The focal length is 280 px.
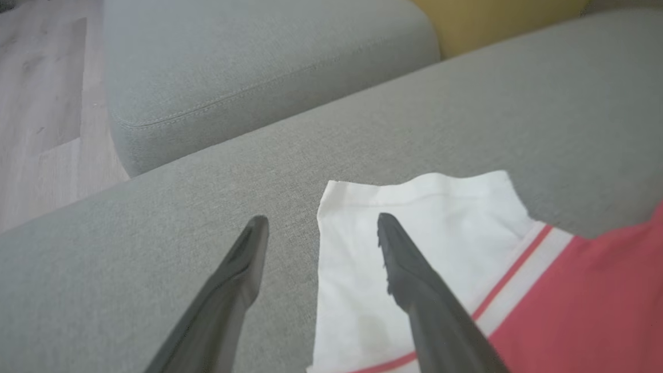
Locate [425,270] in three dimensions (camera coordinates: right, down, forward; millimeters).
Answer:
(26, 23, 77)

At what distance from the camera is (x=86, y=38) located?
1.345 meters

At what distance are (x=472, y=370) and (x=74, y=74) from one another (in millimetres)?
1640

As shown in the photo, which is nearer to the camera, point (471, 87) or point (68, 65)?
point (471, 87)

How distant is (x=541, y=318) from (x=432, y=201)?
0.084 metres

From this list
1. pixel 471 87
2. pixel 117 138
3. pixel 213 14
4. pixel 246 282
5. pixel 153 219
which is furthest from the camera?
pixel 213 14

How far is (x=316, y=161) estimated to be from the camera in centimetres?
23.6

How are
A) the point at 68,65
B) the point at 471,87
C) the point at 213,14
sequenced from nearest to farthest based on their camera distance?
the point at 471,87
the point at 213,14
the point at 68,65

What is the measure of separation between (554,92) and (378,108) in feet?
0.543

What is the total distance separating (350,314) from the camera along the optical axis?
148 millimetres

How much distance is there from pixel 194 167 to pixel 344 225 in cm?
16.2

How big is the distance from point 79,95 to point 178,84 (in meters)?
1.021

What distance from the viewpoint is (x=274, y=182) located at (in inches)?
8.86

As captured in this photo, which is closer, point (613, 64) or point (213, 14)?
point (613, 64)

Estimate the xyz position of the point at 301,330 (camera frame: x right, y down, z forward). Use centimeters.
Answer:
(-1.7, 8.1, 15.2)

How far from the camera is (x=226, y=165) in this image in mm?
252

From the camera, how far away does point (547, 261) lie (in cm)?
15.4

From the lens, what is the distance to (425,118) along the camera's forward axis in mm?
261

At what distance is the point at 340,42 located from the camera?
0.429 metres

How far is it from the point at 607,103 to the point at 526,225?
0.604ft

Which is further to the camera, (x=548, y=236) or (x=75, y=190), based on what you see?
(x=75, y=190)

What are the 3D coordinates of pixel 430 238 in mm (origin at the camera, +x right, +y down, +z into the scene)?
(61, 32, 173)

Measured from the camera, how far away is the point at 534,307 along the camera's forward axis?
0.472ft
